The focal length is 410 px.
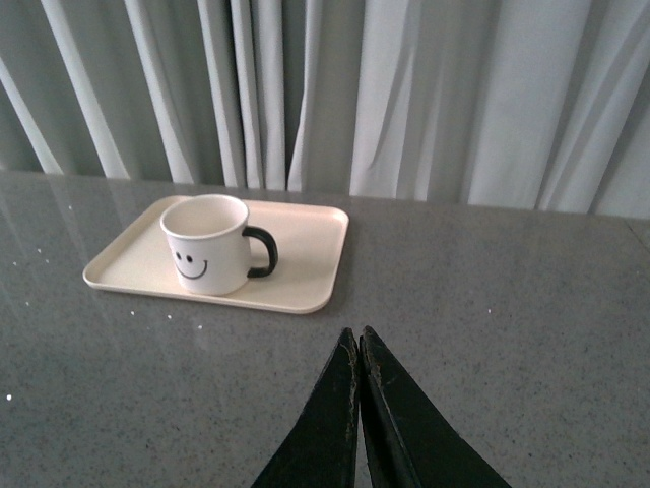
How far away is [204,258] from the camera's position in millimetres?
426

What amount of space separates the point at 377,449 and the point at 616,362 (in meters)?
0.415

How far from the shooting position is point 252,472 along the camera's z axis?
302mm

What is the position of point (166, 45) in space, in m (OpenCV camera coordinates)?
(-0.237, -0.302, 0.596)

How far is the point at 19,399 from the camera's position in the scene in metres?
0.354

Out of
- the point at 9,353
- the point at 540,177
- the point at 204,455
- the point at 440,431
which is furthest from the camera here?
the point at 540,177

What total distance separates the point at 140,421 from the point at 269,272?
201 mm

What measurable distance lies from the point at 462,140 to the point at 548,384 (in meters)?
0.374

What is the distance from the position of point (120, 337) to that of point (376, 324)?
267 mm

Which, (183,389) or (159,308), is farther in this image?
(159,308)

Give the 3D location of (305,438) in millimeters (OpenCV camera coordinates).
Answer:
(-3, 30, 64)

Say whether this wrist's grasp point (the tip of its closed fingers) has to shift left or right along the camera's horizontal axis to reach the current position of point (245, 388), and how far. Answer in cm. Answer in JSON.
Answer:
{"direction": "left", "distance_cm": 8.0}

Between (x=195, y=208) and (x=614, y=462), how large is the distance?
0.468m

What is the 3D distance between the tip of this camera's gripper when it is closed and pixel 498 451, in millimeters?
284

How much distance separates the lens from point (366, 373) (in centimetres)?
8.4

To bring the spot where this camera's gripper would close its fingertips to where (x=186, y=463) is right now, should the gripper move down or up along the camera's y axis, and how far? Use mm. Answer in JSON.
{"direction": "down", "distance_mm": 141}

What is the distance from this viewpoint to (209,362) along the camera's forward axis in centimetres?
38.8

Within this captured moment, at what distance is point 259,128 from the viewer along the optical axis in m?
0.645

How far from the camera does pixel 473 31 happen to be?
0.511 m

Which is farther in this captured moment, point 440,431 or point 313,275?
point 313,275

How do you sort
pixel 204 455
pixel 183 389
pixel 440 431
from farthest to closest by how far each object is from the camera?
pixel 183 389
pixel 204 455
pixel 440 431

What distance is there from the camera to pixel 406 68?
0.517 meters

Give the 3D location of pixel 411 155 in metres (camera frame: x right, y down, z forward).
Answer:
(0.130, -0.141, 0.607)

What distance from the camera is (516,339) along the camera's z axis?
16.21 inches

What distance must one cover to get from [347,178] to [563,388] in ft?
1.433

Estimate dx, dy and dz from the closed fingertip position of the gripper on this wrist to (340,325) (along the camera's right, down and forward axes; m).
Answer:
(0.008, 0.059, 0.328)

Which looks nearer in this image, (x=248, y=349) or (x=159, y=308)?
(x=248, y=349)
